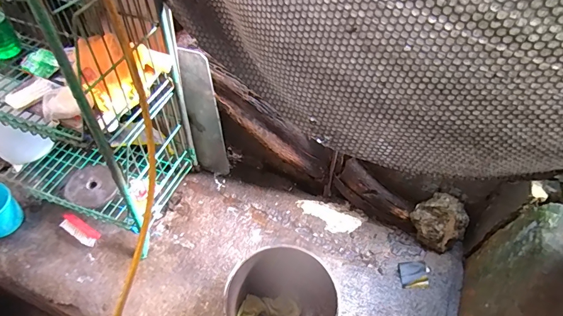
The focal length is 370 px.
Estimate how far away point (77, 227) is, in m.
1.043
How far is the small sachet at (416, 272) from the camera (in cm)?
100.3
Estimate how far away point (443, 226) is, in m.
0.979
